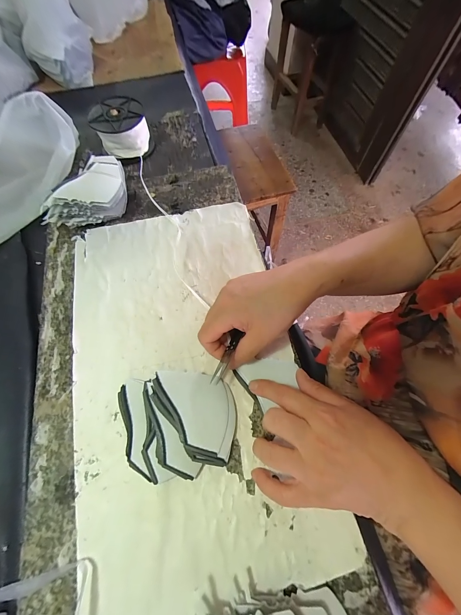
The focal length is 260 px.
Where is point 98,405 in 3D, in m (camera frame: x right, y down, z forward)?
(-0.144, 0.107, 0.282)

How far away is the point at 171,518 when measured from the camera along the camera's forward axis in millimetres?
240

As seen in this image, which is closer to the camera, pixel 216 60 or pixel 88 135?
pixel 88 135

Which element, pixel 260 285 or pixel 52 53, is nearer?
pixel 260 285

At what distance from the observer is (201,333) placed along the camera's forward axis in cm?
27.5

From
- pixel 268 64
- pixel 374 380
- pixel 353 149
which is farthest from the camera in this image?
pixel 268 64

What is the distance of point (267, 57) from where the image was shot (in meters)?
2.086

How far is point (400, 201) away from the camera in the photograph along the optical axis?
4.802ft

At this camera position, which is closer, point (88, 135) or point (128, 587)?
point (128, 587)

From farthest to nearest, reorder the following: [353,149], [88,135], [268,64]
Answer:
[268,64], [353,149], [88,135]

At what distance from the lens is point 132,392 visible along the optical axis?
0.278 m

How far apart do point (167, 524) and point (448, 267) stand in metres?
0.362

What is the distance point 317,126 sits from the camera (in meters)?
1.733

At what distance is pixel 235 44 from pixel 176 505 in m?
1.564

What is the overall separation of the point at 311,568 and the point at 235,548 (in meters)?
0.068

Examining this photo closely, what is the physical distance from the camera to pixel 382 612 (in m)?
0.213

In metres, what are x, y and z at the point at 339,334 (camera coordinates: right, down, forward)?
(0.179, 0.044, 0.424)

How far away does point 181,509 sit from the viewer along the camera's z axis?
242mm

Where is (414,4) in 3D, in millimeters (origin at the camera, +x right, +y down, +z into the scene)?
(760, -1250, 1065)

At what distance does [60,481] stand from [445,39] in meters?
1.661

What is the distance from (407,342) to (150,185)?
1.409ft

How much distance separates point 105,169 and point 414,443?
509 mm

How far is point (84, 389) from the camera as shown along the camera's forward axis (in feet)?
0.946
